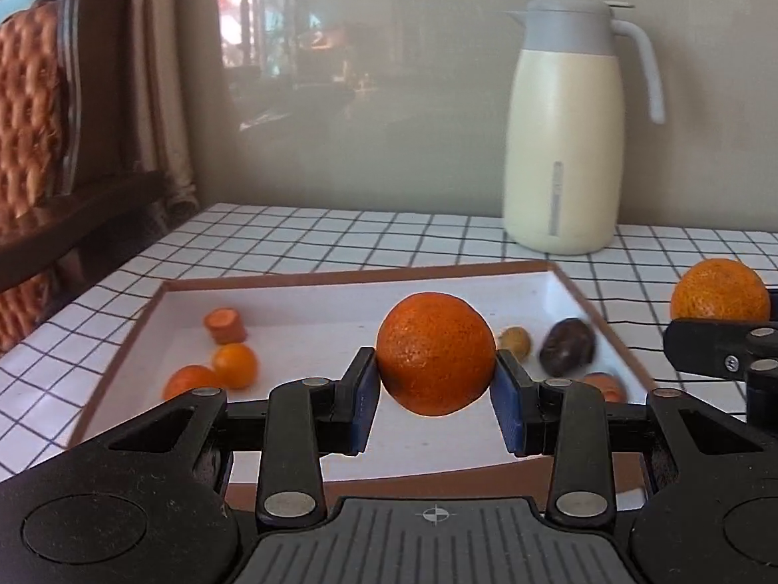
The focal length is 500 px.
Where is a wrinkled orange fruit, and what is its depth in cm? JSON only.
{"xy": [434, 344], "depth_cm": 13.7}
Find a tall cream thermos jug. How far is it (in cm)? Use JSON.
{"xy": [568, 100], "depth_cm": 48.1}
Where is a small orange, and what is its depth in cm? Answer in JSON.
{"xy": [715, 287], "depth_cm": 15.8}
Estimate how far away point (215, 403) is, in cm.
8.8
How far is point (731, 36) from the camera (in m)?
0.539
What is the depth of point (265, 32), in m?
0.645
